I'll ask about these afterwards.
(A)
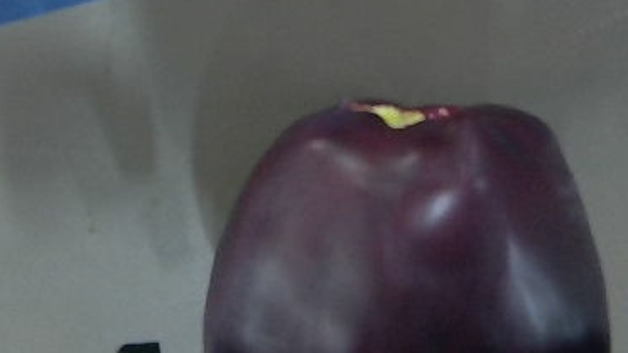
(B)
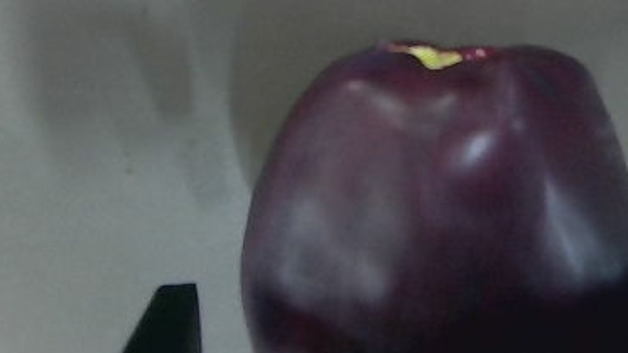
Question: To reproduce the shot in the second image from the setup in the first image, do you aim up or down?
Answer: down

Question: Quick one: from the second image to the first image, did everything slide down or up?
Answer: down

